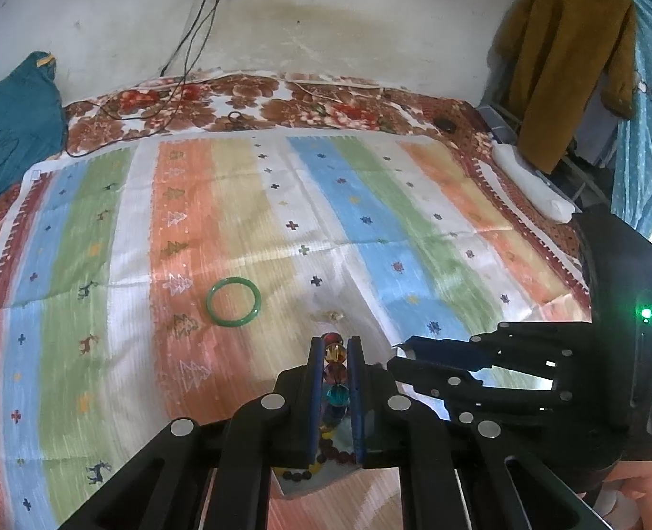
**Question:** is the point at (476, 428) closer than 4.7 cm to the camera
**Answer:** Nope.

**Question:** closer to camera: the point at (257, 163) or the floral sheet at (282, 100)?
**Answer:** The point at (257, 163).

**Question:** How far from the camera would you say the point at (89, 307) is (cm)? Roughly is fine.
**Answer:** Around 29 cm.

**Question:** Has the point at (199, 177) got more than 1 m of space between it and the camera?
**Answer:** Nope.

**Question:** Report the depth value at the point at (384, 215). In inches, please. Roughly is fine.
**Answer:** Around 22 in.

